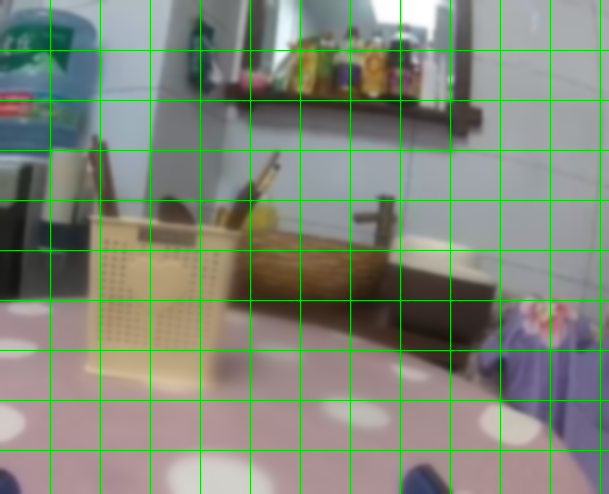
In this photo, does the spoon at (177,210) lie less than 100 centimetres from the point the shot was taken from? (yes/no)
yes
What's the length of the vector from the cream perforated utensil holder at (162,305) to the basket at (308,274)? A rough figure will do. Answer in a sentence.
Between the cream perforated utensil holder at (162,305) and the basket at (308,274), the distance is 61 centimetres.
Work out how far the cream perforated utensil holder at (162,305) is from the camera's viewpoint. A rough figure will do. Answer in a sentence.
The camera depth at the cream perforated utensil holder at (162,305) is 42 centimetres.
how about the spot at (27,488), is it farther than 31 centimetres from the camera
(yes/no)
no
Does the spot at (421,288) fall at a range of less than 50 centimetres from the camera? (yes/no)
no
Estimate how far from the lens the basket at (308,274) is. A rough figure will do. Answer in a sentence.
Measured from the camera, the basket at (308,274) is 101 centimetres away.
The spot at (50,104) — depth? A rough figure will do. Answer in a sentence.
In camera coordinates, the spot at (50,104) has a depth of 99 centimetres.
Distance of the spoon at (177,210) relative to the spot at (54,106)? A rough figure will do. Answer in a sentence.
The real-world distance between the spot at (54,106) and the spoon at (177,210) is approximately 77 centimetres.
